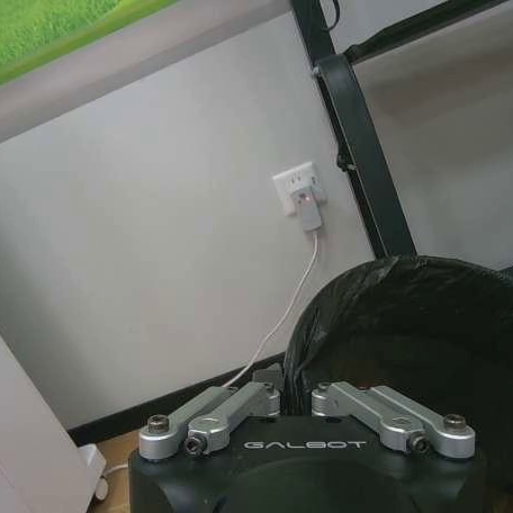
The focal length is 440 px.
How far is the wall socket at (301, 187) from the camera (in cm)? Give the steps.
Real span: about 8.4 cm
Edge pixels: (279, 196), (319, 180)
Apparent span = sqrt((319 - 279)^2 + (196 - 180)^2) = 43 px
Distance = focal length * real span / apparent span = 440 * 8.4 / 43 = 86.0 cm
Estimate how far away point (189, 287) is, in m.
0.945
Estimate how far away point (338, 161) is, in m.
0.706
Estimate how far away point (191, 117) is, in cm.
82.4
